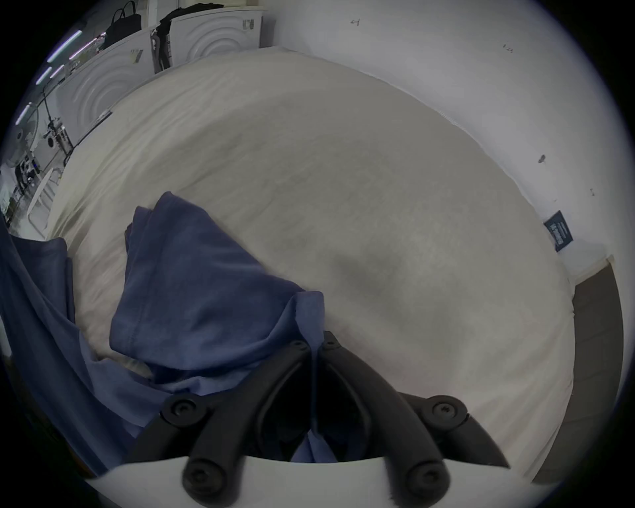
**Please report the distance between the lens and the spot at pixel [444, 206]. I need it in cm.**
18.2 centimeters

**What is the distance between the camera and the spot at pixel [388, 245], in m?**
0.148 meters

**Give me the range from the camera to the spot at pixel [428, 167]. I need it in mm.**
213 millimeters

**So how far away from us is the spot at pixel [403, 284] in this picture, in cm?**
13.6 centimeters

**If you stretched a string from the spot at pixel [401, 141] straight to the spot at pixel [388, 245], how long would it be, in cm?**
19.1 centimeters

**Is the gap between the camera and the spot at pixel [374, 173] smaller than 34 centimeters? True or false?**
true

